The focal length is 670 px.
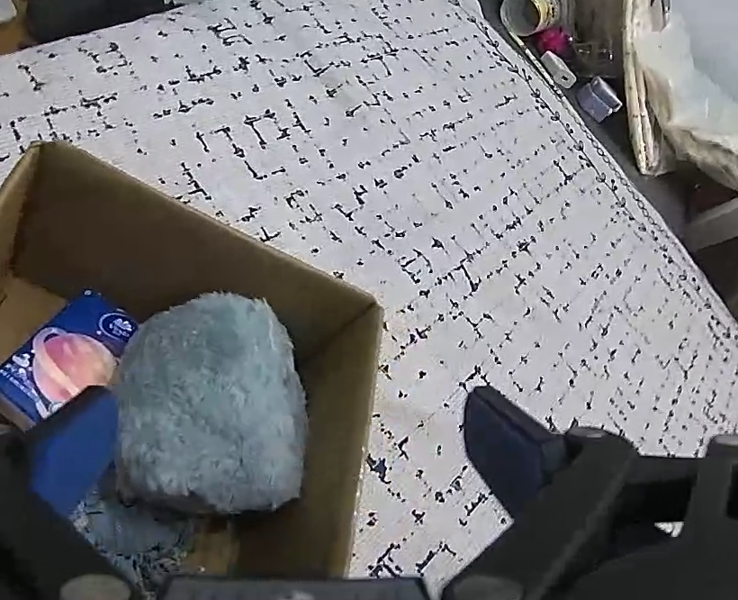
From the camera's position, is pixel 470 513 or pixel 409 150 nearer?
pixel 470 513

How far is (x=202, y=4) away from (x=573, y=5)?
66.1cm

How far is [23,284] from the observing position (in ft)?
0.93

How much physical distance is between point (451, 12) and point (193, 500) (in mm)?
618

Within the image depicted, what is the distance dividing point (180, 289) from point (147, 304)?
2.1 cm

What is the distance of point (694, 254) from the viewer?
3.236 ft

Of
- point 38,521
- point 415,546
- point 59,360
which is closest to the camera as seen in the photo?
point 38,521

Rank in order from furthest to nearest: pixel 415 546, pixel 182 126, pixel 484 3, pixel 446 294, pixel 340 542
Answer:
pixel 484 3, pixel 446 294, pixel 182 126, pixel 415 546, pixel 340 542

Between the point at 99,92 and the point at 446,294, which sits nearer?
the point at 99,92

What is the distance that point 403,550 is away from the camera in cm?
33.9

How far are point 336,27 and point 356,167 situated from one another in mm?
145

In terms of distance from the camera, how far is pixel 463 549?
1.167 ft

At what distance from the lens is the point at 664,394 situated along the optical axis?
55.7 centimetres

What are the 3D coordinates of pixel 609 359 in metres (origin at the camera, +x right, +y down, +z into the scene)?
(0.200, 0.051, 0.531)

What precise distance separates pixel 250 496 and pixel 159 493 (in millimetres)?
32

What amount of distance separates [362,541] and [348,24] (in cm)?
41.3

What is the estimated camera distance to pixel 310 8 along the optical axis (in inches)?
20.39

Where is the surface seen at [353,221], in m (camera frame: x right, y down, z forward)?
(-0.010, -0.052, 0.440)

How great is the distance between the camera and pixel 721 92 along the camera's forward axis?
95.6 cm

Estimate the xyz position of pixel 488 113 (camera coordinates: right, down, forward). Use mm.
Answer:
(115, -174, 612)

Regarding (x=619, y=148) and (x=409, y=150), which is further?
(x=619, y=148)

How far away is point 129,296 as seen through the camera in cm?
28.8

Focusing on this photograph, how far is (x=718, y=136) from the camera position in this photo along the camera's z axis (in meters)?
0.84
